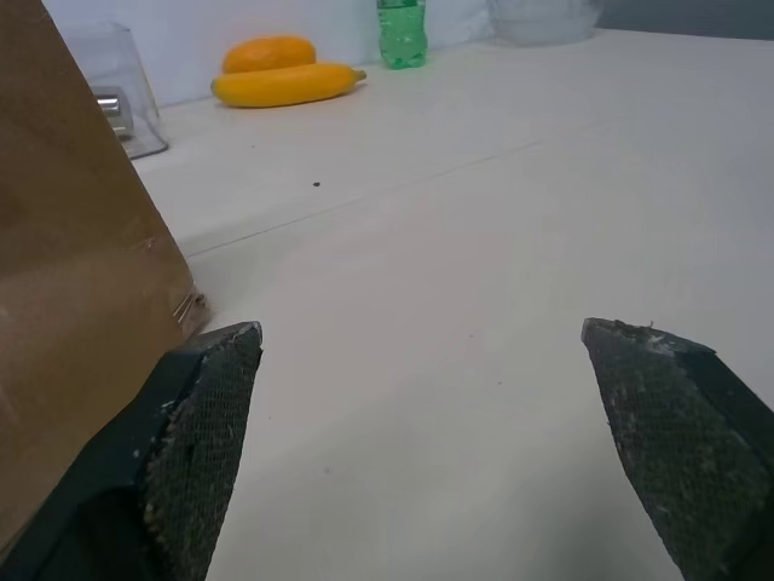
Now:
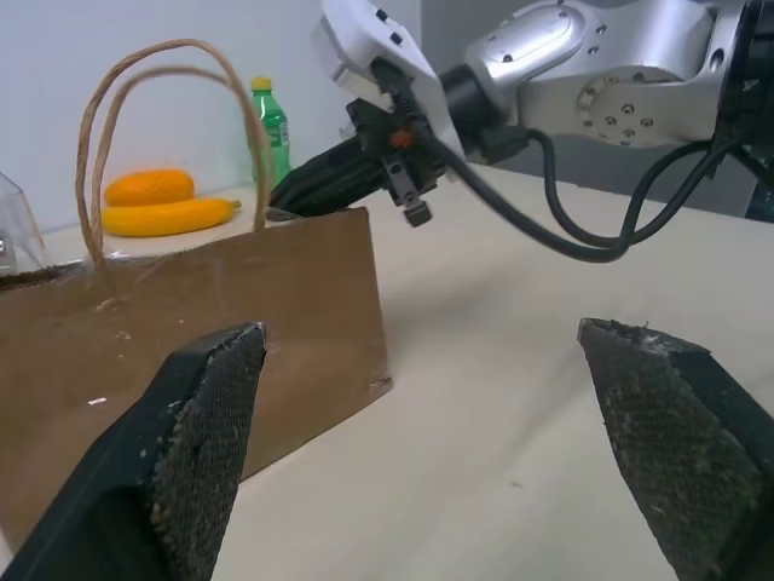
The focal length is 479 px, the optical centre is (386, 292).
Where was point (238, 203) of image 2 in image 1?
[363, 74]
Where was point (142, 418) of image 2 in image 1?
on the gripper
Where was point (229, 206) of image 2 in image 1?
[352, 75]
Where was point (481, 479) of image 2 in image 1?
hidden
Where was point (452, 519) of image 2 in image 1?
hidden
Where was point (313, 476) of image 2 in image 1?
[446, 368]
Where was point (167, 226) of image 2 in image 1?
[284, 95]
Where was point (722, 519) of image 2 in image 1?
on the gripper
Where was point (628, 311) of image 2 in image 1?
out of view
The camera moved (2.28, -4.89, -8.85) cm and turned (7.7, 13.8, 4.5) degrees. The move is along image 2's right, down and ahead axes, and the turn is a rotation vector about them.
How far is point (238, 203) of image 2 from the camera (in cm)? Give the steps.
Match in image 1: (363, 74)
Lens distortion: small
Without the rotation = (363, 74) rotated by (-7.7, -13.8, -4.5) degrees = (233, 147)
Shift in y = 147 - 203 = -56 px
Pixels from centre = 147 - 292 = -145 px
Depth = (focal length * move down - pixels from centre * move ahead) / shift = (479 * (-4.89) - (-145) * (-8.85)) / (-56) = (-2342.31 - 1283.25) / (-56) = -3625.56 / (-56) = 64.7 cm
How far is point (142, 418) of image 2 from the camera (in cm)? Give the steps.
Match in image 1: it moves with the camera, so can't triangulate
Depth by eye ~ 6.4 cm
